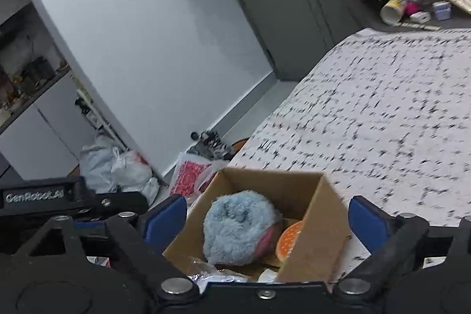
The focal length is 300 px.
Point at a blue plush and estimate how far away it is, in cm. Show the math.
Position in the image: (239, 226)
Edge pixels: (202, 230), (283, 228)
Apparent size = √((283 - 202)² + (230 - 228)²) = 81 px
True size ≈ 9.5 cm
Depth = focal length · true size / apparent size = 300 · 9.5 / 81 = 35.2 cm
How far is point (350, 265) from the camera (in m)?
0.290
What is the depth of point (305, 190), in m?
0.319
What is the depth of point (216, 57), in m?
1.560
